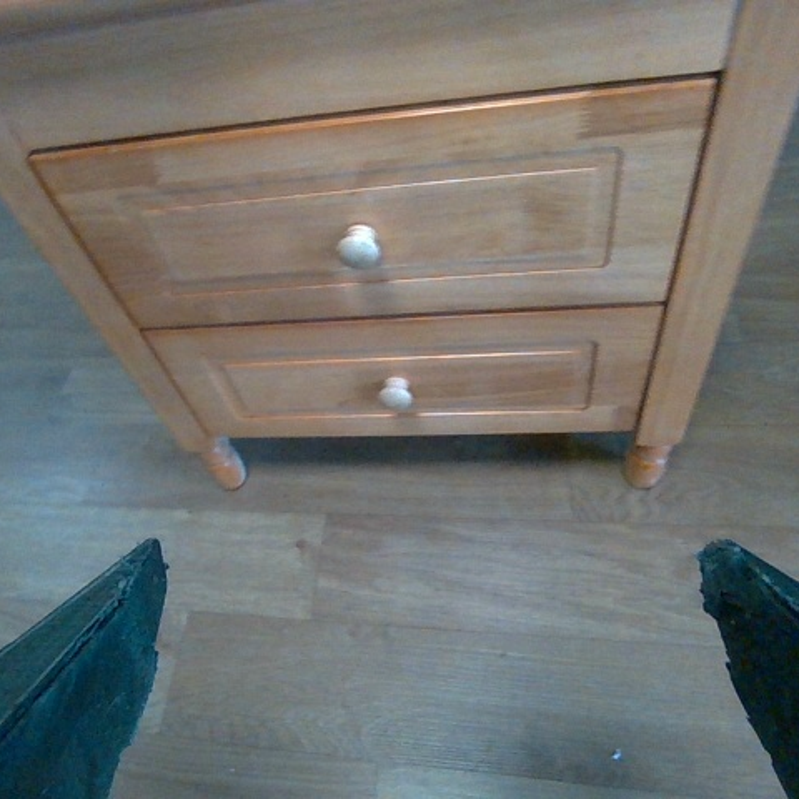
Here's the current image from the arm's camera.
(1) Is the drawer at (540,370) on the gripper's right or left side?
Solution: right
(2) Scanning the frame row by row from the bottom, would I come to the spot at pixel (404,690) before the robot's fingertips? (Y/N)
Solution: Y
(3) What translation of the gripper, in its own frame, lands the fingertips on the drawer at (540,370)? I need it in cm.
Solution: 11.7 right, 15.2 down, 36.2 forward
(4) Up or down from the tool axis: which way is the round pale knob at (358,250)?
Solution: down
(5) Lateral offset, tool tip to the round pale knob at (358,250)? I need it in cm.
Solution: 1.5 left
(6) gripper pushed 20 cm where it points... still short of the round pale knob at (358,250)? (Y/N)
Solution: Y
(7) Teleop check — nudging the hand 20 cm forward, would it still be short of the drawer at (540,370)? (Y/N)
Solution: Y
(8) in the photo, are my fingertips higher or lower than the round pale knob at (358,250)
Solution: lower
